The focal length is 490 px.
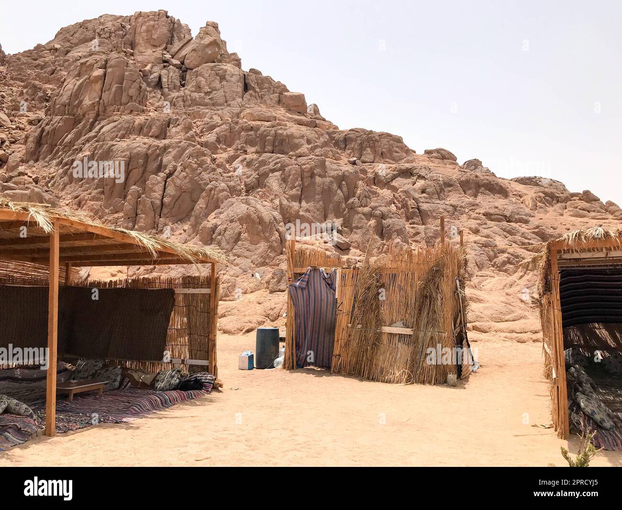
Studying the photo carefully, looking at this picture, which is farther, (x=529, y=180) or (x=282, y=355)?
(x=529, y=180)

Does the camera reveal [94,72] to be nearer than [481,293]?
No

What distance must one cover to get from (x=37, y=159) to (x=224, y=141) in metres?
10.9

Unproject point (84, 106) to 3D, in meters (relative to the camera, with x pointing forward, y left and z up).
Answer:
(29.17, 13.44, 8.85)

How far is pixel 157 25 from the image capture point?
124 feet

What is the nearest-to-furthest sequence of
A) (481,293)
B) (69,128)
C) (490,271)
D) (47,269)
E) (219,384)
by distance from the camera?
(219,384) → (47,269) → (481,293) → (490,271) → (69,128)

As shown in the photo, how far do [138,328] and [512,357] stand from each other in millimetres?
8557

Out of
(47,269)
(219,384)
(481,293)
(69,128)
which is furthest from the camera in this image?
(69,128)

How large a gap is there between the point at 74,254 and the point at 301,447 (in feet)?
18.3

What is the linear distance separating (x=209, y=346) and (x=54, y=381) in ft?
9.60

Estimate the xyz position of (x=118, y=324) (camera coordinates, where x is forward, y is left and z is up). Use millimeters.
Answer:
(8578, 3359, -1213)

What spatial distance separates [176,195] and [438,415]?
2044 cm

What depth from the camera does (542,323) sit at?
9.34 metres

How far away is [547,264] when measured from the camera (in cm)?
685

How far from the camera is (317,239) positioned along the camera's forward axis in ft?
77.9

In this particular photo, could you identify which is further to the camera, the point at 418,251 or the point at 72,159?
the point at 72,159

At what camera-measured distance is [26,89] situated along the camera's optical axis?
33.5m

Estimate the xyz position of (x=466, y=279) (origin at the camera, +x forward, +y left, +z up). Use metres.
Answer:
(10.33, -3.27, -0.52)

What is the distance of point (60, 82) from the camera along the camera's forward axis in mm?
33656

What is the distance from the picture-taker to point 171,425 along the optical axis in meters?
5.73

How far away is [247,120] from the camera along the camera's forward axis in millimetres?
31219

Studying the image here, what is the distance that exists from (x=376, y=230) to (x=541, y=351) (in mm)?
14484

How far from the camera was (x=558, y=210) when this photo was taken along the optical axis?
34469 millimetres
